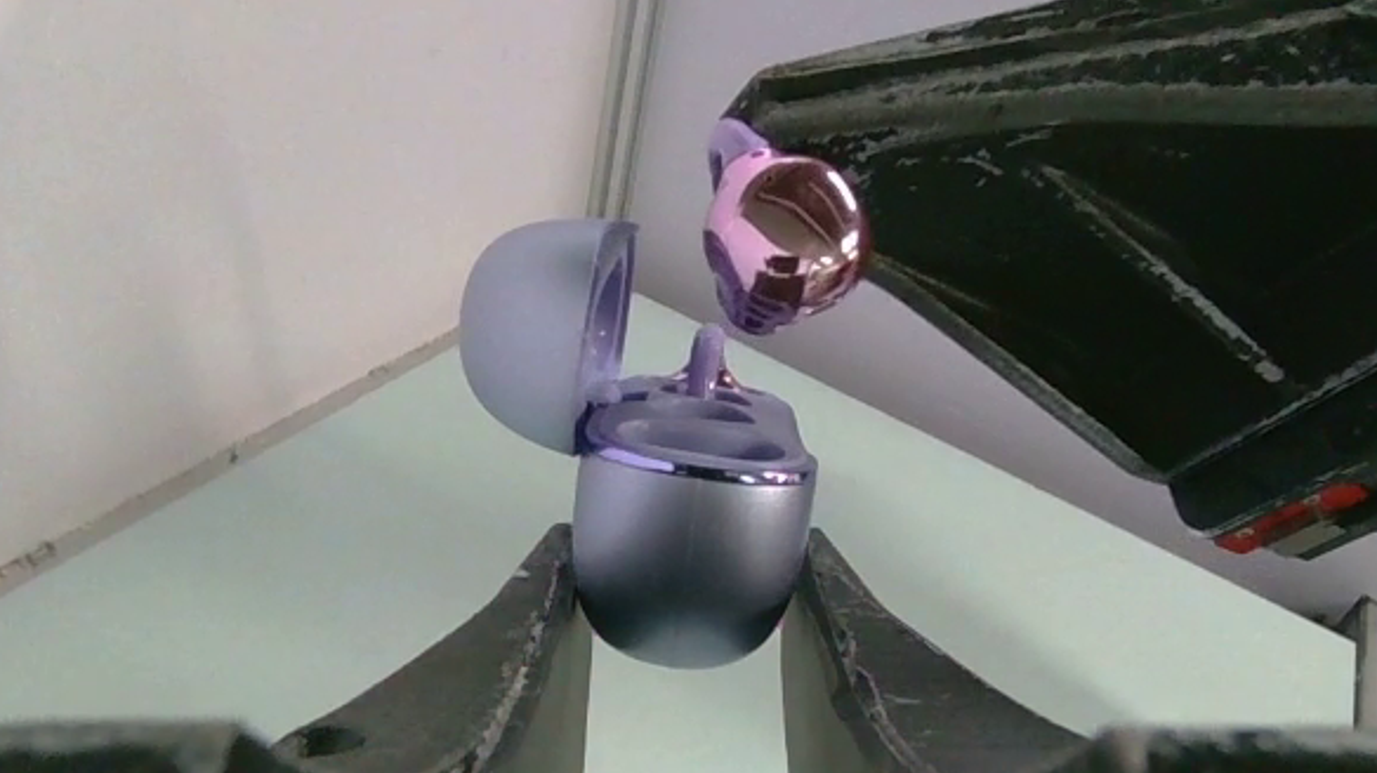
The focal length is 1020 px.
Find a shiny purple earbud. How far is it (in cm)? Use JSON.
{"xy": [786, 222], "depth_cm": 11.0}
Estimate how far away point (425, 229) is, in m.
0.774
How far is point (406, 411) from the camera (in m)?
0.751
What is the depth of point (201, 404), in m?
0.653
